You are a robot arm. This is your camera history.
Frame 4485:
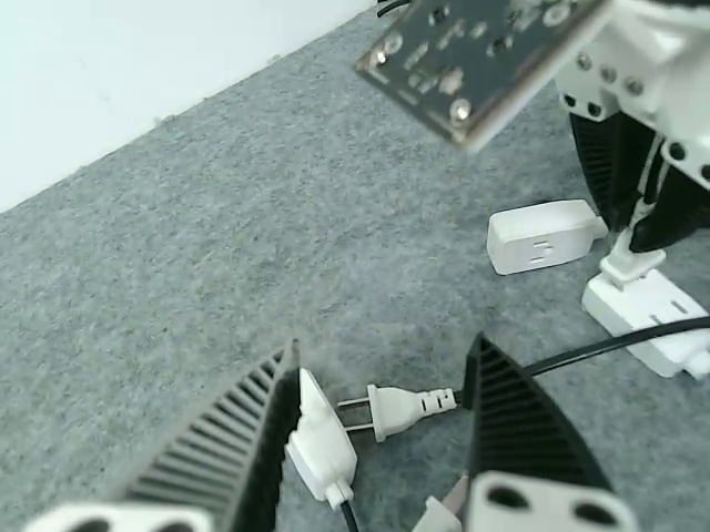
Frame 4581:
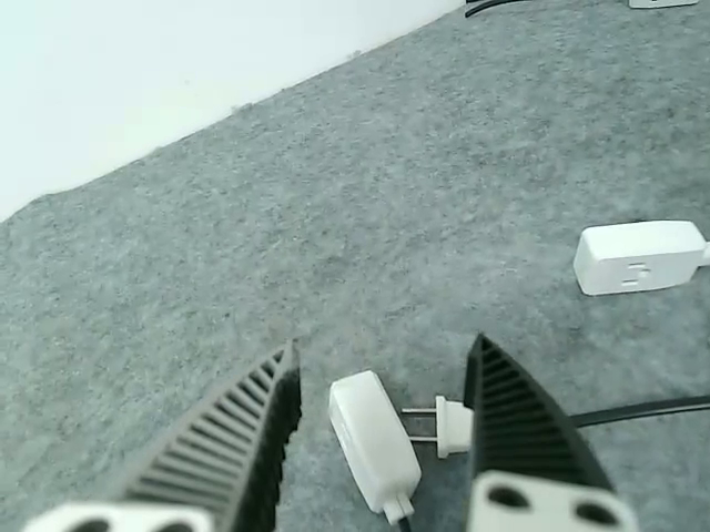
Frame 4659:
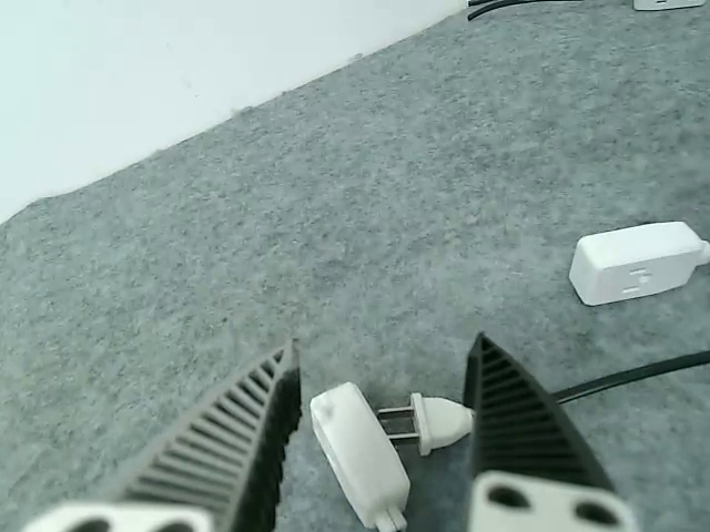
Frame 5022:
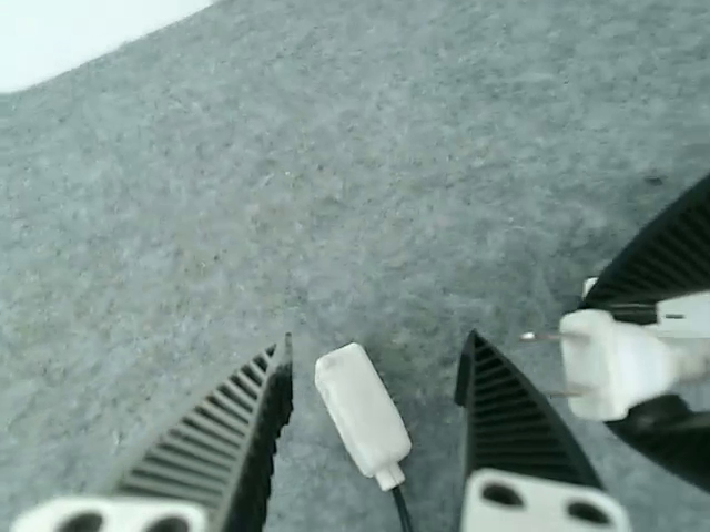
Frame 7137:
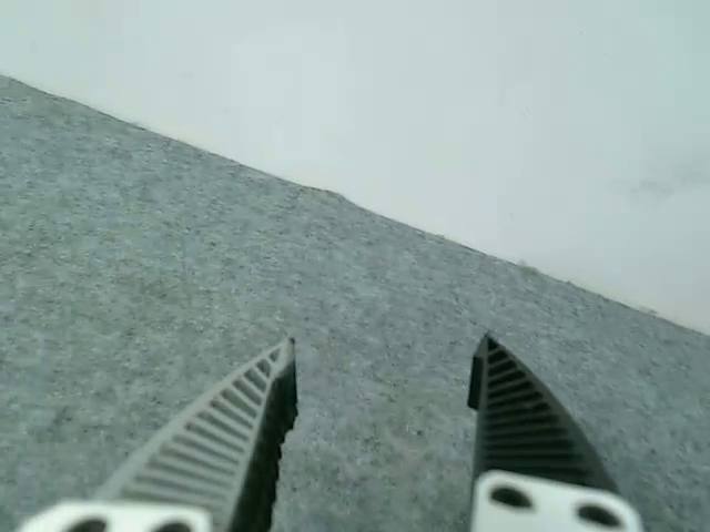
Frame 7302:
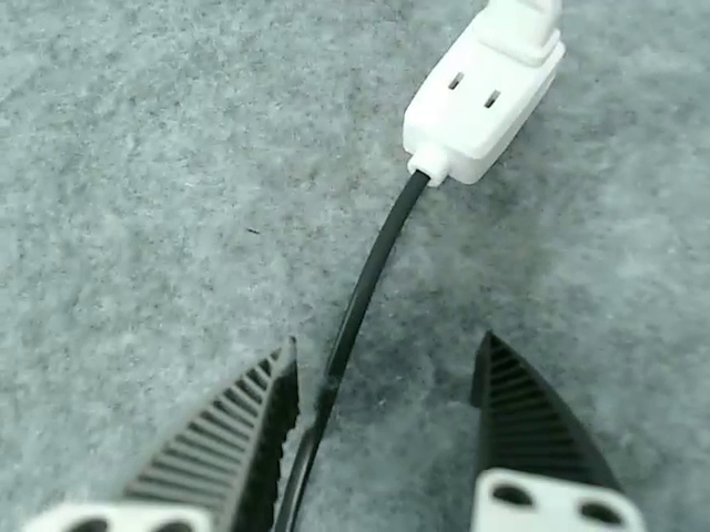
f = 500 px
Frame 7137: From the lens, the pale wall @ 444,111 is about 39.4 cm away.
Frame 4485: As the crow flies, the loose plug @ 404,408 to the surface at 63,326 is 22.5 cm.
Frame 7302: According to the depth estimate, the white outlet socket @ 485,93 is 13.9 cm from the camera.
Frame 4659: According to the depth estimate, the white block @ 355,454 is 18.7 cm from the camera.
